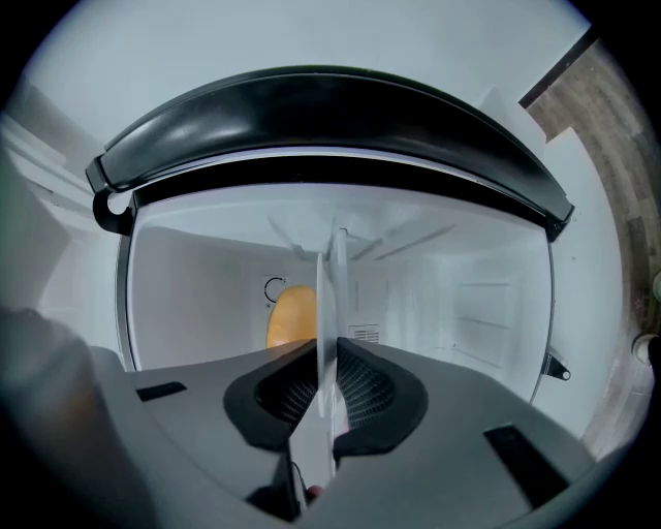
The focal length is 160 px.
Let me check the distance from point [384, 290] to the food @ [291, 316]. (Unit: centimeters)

It comes to 20.0cm.

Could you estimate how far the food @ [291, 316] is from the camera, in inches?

Estimated at 5.0in.

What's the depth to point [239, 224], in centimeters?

It's roughly 9.9cm from the lens.

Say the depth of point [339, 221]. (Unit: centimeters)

Around 11.4cm.

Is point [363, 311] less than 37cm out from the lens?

yes

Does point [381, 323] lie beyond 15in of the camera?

no

